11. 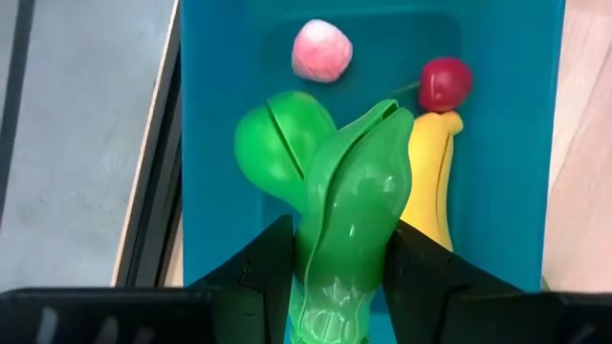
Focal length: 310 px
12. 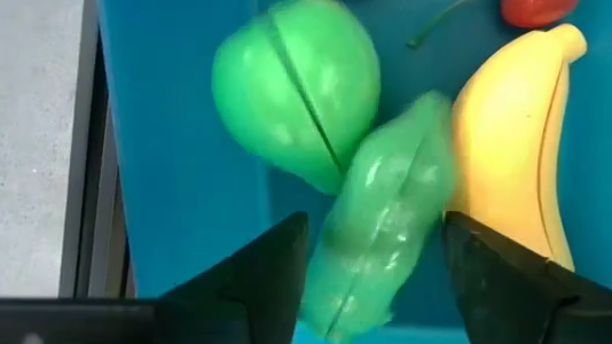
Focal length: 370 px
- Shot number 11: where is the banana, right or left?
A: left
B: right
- B
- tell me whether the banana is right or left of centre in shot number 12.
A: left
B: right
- B
